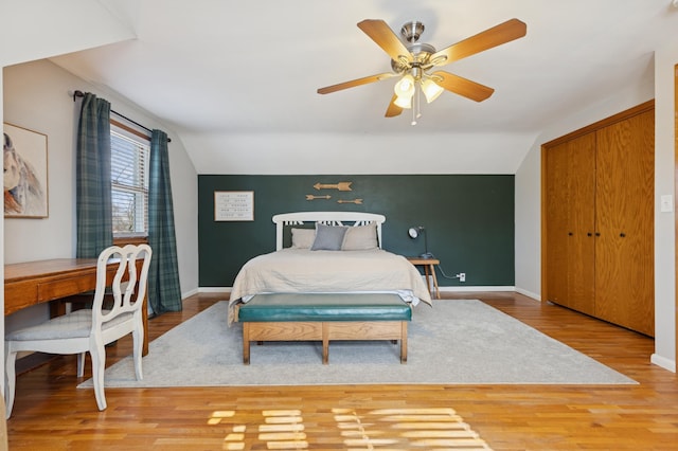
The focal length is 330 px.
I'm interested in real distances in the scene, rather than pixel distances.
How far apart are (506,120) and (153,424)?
455cm

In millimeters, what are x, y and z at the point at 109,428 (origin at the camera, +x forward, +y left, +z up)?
(1734, 1196, -1058)

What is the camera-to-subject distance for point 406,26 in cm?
213

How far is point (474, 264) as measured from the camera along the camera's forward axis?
5.39 metres

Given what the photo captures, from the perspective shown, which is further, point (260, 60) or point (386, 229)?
point (386, 229)

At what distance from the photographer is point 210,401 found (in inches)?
78.1

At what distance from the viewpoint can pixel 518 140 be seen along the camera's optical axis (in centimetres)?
485

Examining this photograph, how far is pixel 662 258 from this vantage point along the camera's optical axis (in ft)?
8.07

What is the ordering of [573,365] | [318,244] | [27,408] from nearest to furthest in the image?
[27,408] → [573,365] → [318,244]

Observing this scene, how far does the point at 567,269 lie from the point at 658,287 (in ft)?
5.84

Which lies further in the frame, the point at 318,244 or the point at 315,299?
the point at 318,244

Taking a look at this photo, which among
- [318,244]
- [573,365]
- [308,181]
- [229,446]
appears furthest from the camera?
[308,181]

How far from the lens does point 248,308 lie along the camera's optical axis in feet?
8.05

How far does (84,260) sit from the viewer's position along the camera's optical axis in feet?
8.23

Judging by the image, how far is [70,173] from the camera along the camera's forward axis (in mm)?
2869

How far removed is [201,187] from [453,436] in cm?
493

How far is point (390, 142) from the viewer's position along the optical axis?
4.88 m

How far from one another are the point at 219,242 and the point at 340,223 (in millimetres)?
1975

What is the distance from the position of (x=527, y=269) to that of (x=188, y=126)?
17.3ft

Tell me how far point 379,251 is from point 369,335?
6.10 feet

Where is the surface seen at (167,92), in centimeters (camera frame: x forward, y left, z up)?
(325, 167, 130)

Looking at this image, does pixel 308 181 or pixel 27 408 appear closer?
pixel 27 408

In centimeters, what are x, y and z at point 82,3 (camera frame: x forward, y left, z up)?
(199, 154, 133)
